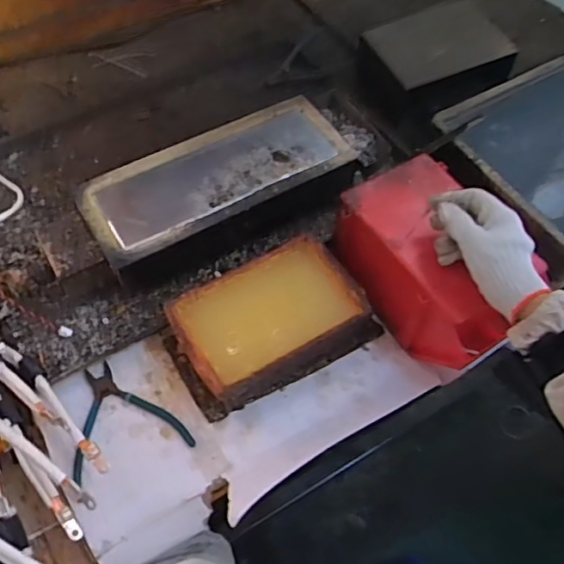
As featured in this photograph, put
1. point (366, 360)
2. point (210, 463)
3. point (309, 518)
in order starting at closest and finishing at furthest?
point (210, 463) → point (366, 360) → point (309, 518)

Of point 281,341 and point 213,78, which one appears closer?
point 281,341

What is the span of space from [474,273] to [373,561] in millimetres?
988

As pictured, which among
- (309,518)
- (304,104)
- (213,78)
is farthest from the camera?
(309,518)

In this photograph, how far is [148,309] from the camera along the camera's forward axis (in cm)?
69.8

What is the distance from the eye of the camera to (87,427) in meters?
0.616

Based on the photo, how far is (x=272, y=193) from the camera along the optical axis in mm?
691

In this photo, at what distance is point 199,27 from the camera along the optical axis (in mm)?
1047

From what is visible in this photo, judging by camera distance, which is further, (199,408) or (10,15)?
(10,15)

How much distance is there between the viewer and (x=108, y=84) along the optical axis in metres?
0.944

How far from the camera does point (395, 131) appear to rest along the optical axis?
911 millimetres

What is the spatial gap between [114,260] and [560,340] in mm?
467

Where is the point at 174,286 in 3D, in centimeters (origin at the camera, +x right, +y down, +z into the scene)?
(-13.7, 0.6, 71.8)

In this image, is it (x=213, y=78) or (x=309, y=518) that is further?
(x=309, y=518)

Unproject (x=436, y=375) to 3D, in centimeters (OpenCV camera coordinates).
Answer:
(17.6, 10.7, 63.8)

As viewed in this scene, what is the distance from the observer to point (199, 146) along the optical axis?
2.397 feet

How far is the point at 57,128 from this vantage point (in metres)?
0.857

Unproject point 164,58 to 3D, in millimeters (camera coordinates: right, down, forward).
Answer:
(-205, -393, 995)

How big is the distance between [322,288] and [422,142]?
343 millimetres

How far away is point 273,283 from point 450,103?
46.5cm

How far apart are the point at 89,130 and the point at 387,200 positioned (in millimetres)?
475

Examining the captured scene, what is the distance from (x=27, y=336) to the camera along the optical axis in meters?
0.678

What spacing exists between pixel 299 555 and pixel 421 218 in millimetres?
982
